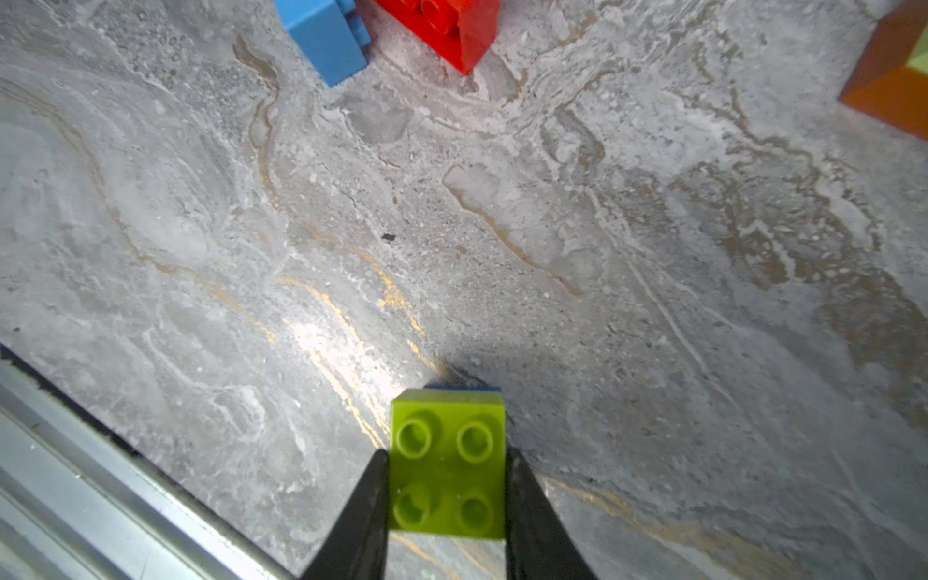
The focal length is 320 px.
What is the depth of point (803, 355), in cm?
11.0
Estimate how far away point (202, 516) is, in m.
0.13
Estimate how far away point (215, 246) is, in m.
0.13
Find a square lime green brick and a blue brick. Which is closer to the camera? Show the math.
Square lime green brick: pixel (446, 426), depth ≈ 8.6 cm
Blue brick: pixel (324, 25), depth ≈ 11.0 cm
Comparison: 8.6 < 11.0
Answer: square lime green brick
